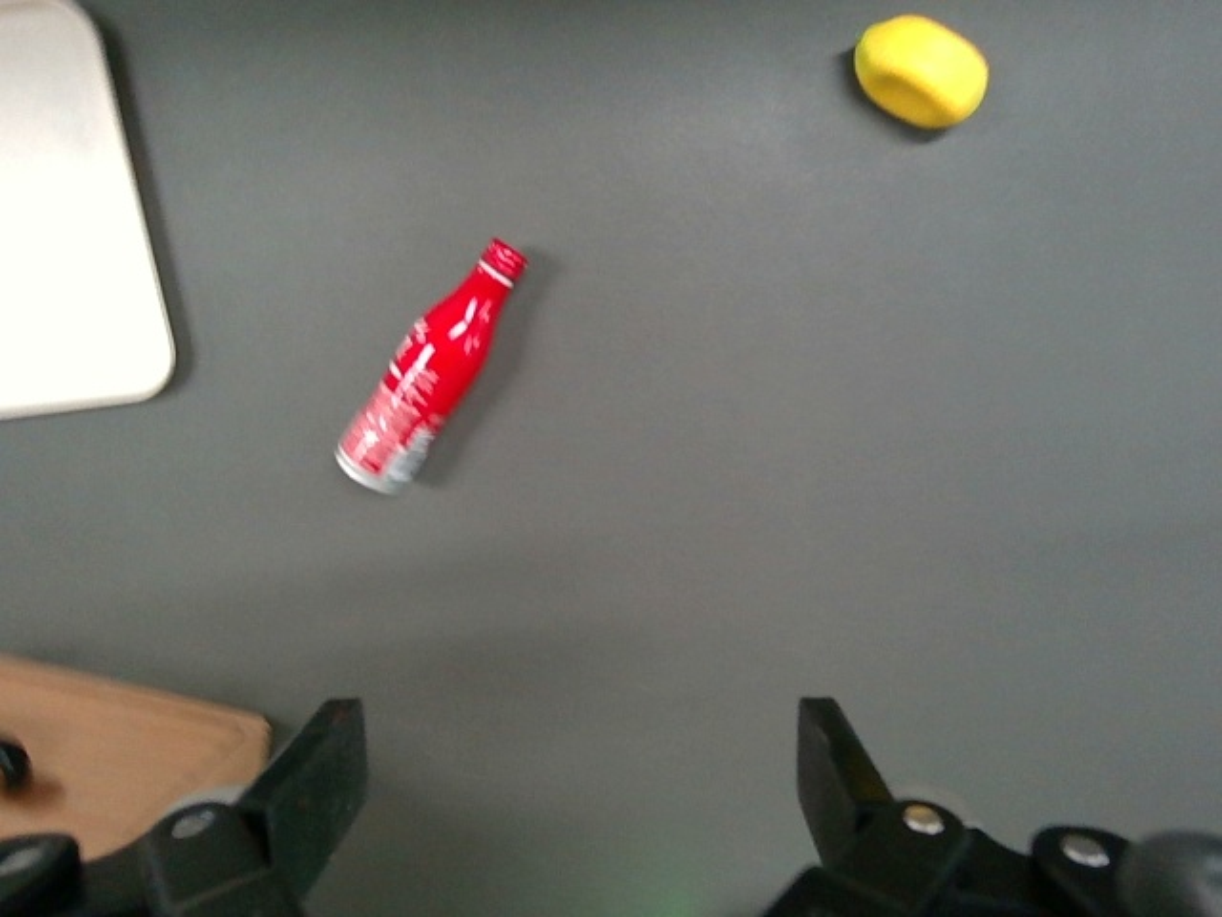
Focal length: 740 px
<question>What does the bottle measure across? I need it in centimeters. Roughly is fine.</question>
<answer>5 cm</answer>
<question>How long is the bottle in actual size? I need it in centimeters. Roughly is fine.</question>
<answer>19 cm</answer>
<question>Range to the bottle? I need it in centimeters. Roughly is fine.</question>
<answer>48 cm</answer>
